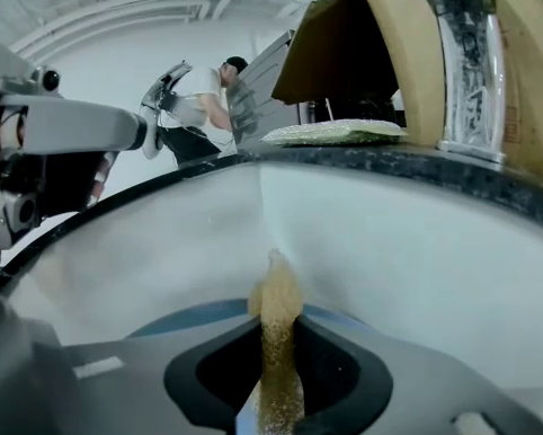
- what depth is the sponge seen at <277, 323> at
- 0.086 meters
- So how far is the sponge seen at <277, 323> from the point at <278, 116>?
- 0.557 meters
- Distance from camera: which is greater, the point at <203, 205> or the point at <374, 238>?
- The point at <203, 205>
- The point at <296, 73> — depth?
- 0.249 meters
